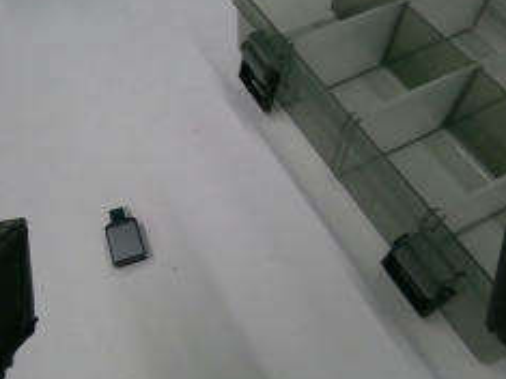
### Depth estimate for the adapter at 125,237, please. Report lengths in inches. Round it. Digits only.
8

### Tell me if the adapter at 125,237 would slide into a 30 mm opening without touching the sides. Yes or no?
yes

